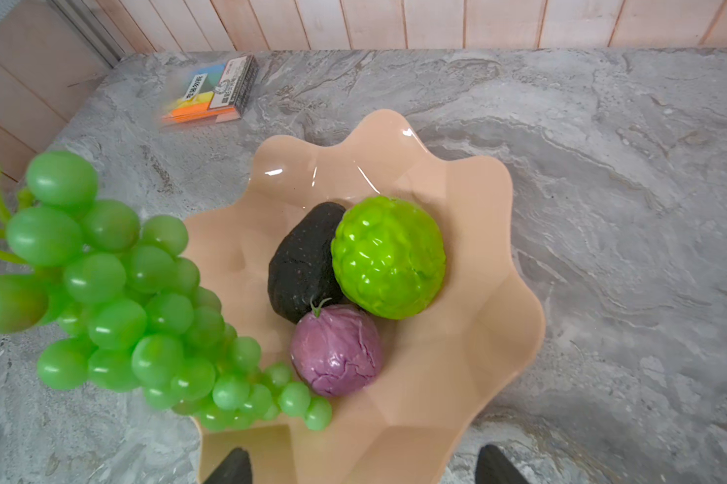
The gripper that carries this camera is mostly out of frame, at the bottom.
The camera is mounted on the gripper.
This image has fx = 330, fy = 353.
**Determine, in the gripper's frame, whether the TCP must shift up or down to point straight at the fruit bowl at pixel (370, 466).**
Down

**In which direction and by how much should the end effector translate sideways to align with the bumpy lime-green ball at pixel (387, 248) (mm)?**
Right by 12 mm

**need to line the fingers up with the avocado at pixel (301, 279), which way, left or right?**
Left

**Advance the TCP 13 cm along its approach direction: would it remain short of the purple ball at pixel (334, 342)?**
No

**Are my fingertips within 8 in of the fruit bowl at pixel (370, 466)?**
Yes

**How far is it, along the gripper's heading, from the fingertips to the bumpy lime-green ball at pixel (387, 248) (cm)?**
11.5 cm

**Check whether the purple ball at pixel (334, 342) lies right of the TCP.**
No

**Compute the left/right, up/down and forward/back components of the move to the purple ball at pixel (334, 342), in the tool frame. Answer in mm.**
Left by 18 mm, down by 30 mm and forward by 95 mm

